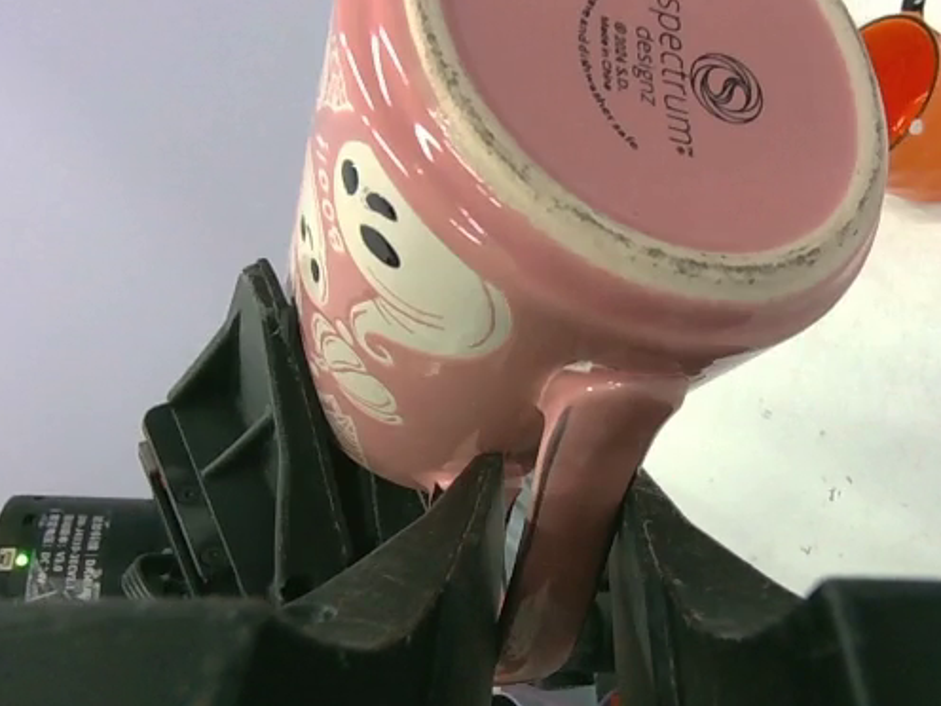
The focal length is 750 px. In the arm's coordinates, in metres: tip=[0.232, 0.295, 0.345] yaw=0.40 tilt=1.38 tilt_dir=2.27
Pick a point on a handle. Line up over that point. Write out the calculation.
Handle: pixel (581, 465)
Going straight down, the gripper lands at: (558, 471)
Error right in the image ≈ 0.036 m
Error up in the image ≈ -0.008 m
Image right, in the arm's axes = (cos(yaw), sin(yaw)) = (cos(0.40), sin(0.40)) = (0.921, 0.389)
Image up, in the arm's axes = (-sin(yaw), cos(yaw)) = (-0.389, 0.921)
Move = error right · image right + error up · image up = 0.036 · (0.921, 0.389) + (-0.008) · (-0.389, 0.921) = (0.036, 0.007) m
Goal = tip + move = (0.232, 0.295) + (0.036, 0.007) = (0.268, 0.302) m
Distance to move = √(0.036² + 0.007²) = 0.037 m
Lined up to begin with (within 0.02 m)? 0.037 ≥ 0.02, so no
